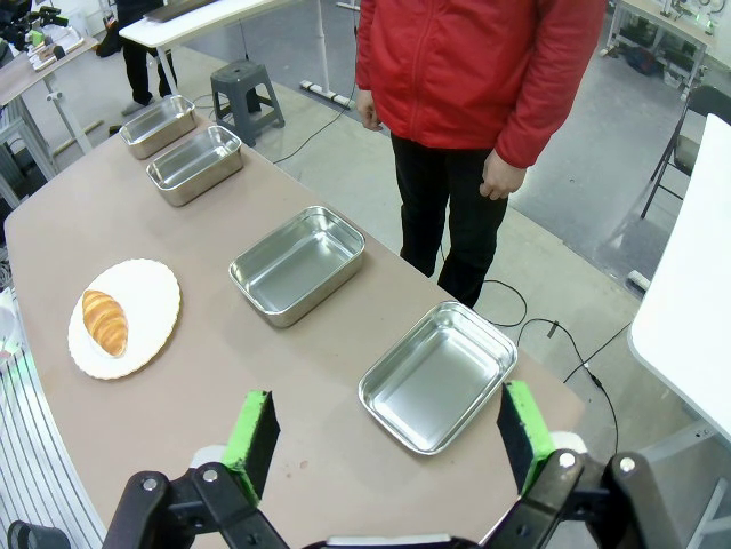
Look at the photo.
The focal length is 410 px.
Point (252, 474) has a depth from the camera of 4.1 inches.
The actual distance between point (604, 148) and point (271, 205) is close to 92.5 inches.
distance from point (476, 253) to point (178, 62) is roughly 140.4 inches
